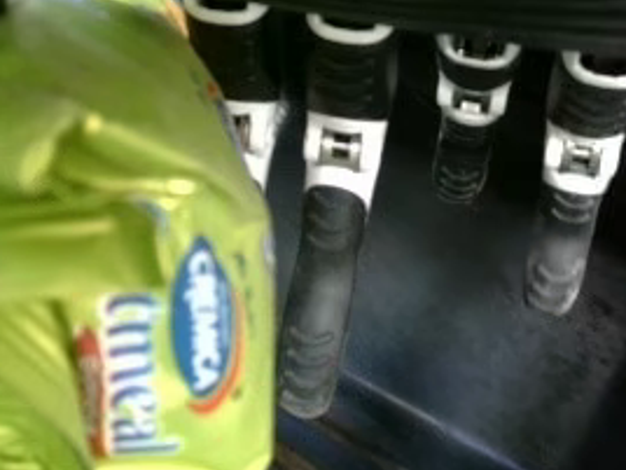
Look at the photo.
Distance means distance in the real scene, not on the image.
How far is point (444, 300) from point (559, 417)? 9.3 cm.
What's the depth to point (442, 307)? 48.2 cm.
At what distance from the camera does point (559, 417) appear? 44.1 cm.
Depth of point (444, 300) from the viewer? 48.2 cm.
